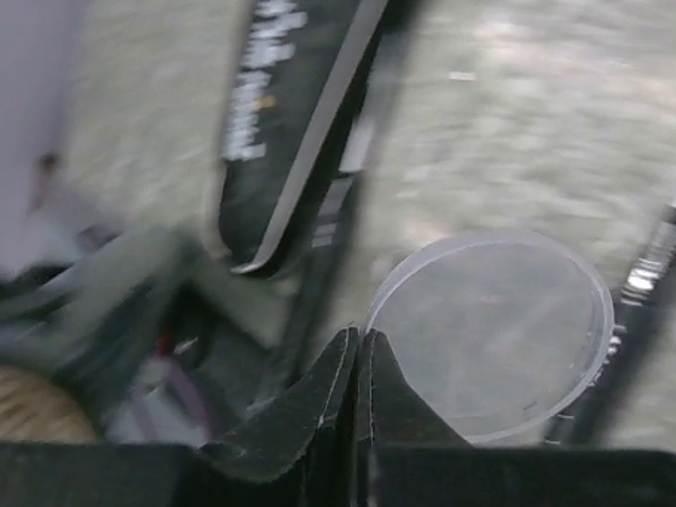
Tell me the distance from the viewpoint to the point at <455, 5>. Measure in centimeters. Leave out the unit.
37.1
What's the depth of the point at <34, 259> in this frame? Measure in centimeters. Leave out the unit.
80.3
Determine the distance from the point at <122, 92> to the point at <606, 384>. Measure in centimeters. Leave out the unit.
56.0
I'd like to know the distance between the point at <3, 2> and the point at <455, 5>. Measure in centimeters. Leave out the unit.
54.5
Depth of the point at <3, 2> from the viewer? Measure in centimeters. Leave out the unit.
67.2
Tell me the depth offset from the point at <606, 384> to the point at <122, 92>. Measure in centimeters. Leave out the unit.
34.0
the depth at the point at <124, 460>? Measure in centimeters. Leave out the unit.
3.4
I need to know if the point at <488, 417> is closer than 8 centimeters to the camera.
No
